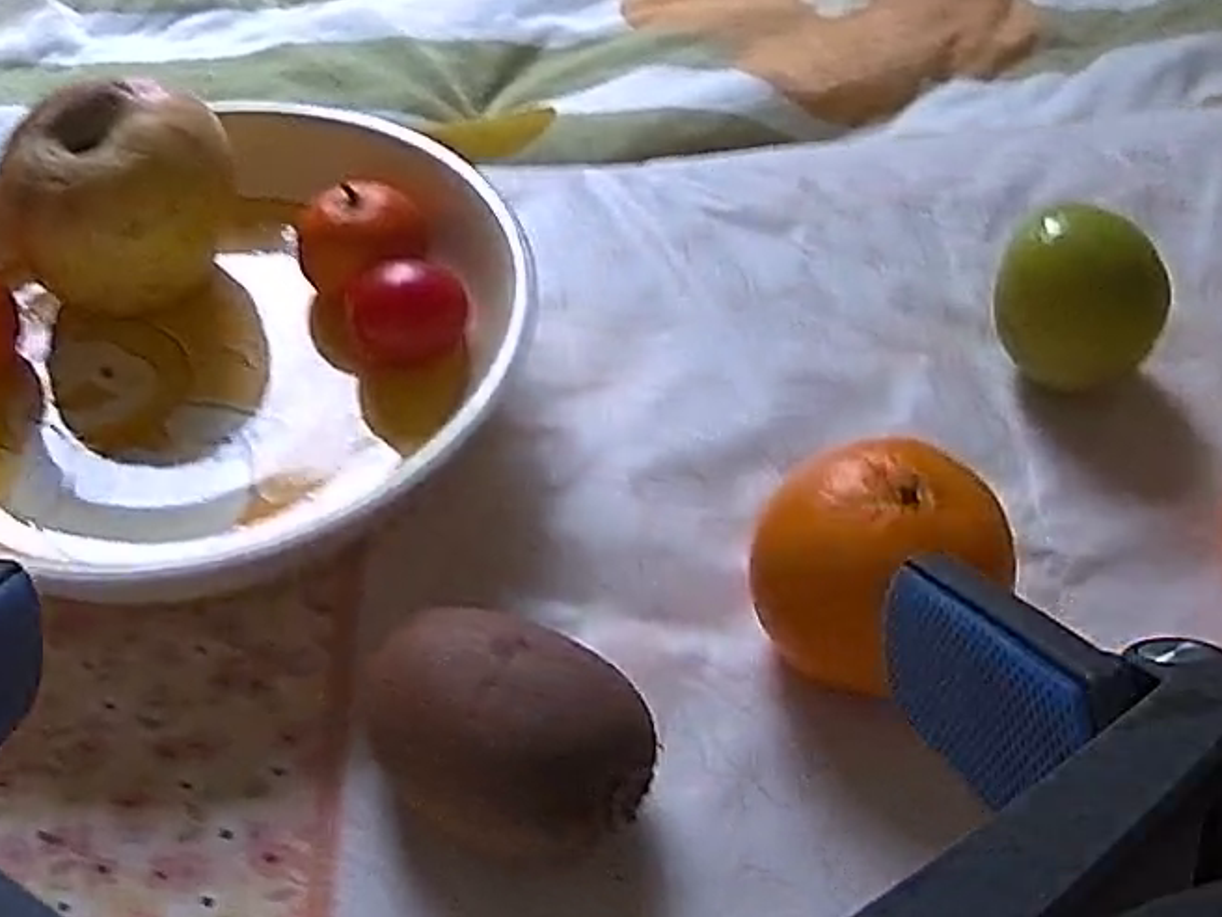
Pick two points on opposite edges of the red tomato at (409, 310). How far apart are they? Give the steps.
Actual size: about 3.4 cm
Opposite edges: (348, 326), (467, 296)
Size in pixels = sqrt((467 - 348)^2 + (326 - 296)^2) = 123 px
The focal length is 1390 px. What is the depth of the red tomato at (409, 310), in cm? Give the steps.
Distance = focal length * actual size / size in pixels = 1390 * 3.4 / 123 = 38.4 cm
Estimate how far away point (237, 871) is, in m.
0.274
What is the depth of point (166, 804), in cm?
28.8
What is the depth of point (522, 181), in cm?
47.0
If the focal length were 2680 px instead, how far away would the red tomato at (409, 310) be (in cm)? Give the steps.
Distance = focal length * actual size / size in pixels = 2680 * 3.4 / 123 = 74.1 cm
